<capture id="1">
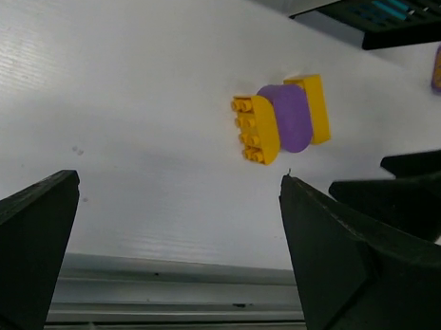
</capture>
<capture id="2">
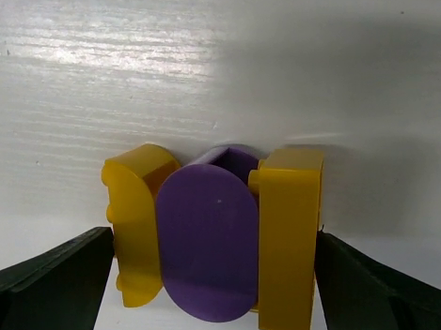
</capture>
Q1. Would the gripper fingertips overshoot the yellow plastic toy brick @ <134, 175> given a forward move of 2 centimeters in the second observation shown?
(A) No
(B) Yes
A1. (B)

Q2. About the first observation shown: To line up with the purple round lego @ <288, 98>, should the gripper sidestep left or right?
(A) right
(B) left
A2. (A)

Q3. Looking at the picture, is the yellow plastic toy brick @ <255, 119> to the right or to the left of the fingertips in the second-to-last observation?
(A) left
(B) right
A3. (B)

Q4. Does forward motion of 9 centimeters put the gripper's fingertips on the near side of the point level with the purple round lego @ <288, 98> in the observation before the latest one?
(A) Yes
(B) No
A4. (A)

